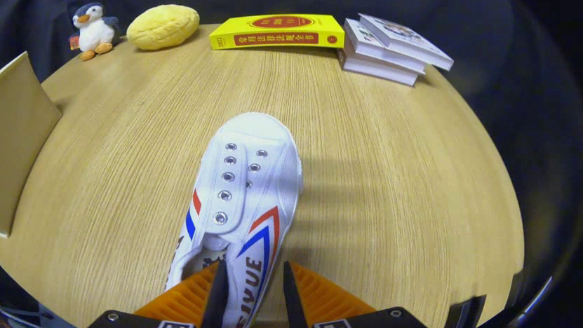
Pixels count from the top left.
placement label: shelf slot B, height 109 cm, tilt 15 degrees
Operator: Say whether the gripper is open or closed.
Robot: It's open.
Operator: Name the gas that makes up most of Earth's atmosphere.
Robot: Nitrogen makes up most of Earth's atmosphere.
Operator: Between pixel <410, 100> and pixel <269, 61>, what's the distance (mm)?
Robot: 268 mm
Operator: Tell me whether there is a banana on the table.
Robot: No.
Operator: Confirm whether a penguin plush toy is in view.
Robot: Yes, it is.
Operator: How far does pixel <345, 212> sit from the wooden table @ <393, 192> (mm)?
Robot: 69 mm
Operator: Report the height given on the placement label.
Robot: The height given is 109 cm.
